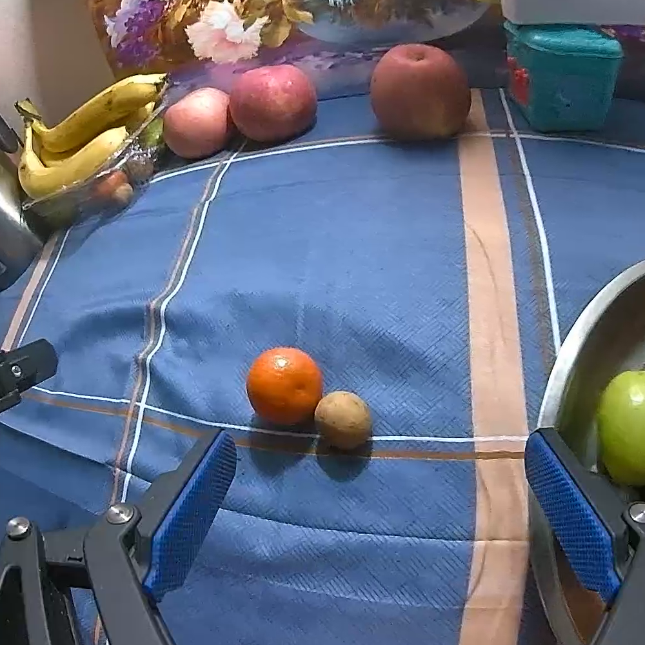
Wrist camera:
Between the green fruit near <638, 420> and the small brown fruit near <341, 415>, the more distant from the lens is the small brown fruit.
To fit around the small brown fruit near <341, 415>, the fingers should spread 2.5 centimeters.
